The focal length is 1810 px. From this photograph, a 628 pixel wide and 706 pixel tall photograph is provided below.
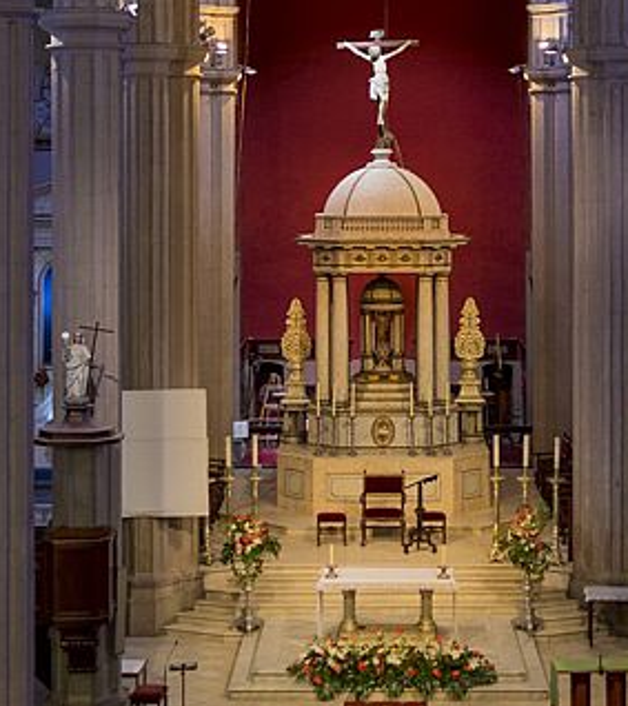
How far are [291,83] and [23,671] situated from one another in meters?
20.7

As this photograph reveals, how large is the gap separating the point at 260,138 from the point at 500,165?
405 cm

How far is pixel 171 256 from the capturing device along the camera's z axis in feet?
62.6

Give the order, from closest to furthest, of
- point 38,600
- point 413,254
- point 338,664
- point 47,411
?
point 38,600 < point 338,664 < point 413,254 < point 47,411

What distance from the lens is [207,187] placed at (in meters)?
25.0

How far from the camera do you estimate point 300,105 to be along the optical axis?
99.3 ft

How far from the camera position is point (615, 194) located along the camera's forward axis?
17.7 m

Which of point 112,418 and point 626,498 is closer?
point 112,418

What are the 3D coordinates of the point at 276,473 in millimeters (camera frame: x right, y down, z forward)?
(-506, 1633, 24729)

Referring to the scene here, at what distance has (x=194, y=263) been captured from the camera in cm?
2011

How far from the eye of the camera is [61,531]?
13.4 m

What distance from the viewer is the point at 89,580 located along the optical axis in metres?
13.4

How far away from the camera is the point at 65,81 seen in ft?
47.8

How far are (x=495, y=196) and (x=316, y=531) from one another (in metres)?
10.4

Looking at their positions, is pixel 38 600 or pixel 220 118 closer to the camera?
pixel 38 600

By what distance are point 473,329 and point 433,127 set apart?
24.0 ft

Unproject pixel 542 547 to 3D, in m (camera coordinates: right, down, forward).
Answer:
(2.45, 2.08, 19.42)

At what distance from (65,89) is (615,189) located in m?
5.90

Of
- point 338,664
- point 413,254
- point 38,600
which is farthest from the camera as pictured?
point 413,254

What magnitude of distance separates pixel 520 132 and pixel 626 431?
1311 cm

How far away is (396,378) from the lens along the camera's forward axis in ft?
77.3

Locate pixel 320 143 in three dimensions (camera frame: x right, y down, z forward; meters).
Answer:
(0.11, -3.52, 30.30)

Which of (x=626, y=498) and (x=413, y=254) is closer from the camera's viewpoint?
(x=626, y=498)
